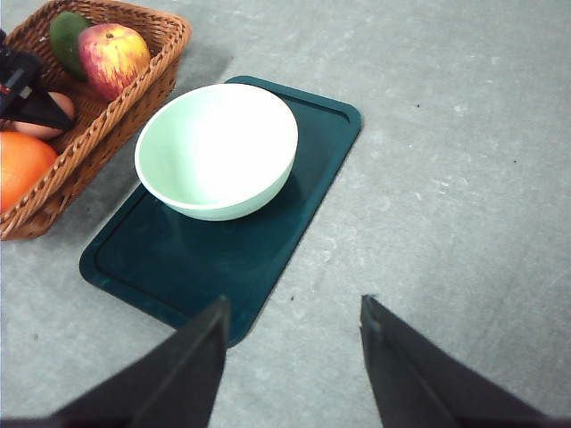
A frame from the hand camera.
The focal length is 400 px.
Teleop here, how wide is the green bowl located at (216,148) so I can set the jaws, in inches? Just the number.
5.1

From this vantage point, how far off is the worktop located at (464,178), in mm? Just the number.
363

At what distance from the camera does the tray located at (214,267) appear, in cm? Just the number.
33.6

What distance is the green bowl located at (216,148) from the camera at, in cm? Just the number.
38.2

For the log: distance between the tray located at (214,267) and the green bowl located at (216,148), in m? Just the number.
0.116

